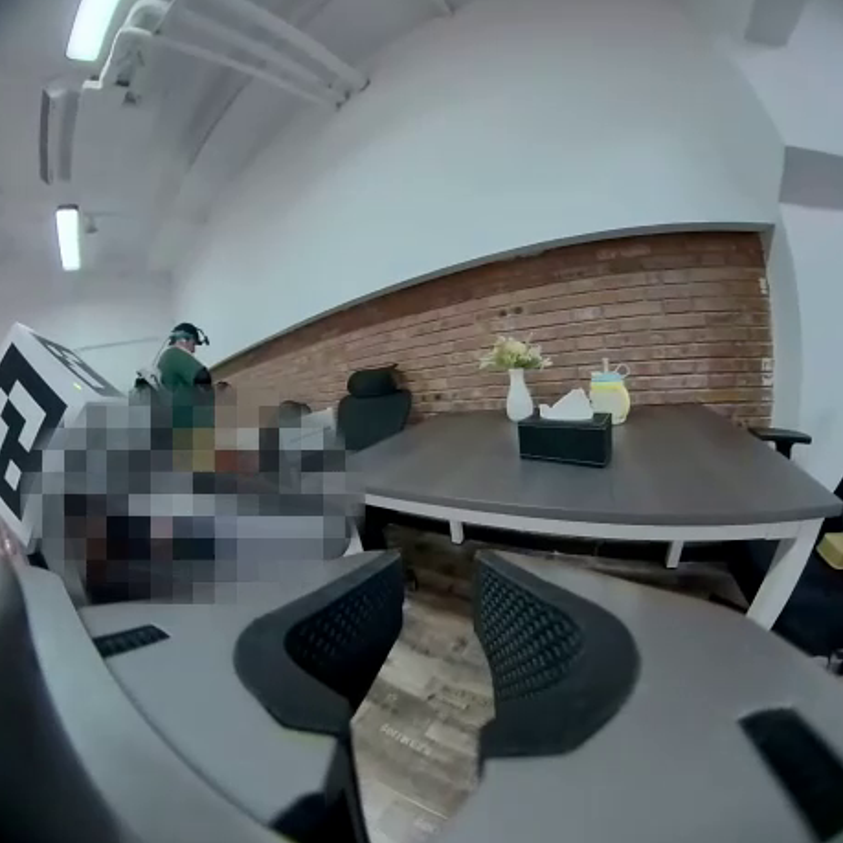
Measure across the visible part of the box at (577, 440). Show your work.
Real size ≈ 21.5 cm
Opposite edges: (518, 440), (612, 440)
Size in the image = 612 − 518 = 94 px
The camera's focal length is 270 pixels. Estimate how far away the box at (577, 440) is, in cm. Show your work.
Depth = focal length × real size / size in the image = 270 × 21.5 / 94 = 61.8 cm
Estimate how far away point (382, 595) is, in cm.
8.5
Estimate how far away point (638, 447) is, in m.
0.618
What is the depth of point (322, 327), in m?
1.672
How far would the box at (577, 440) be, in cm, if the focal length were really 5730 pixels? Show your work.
Depth = focal length × real size / size in the image = 5730 × 21.5 / 94 = 1310.6 cm
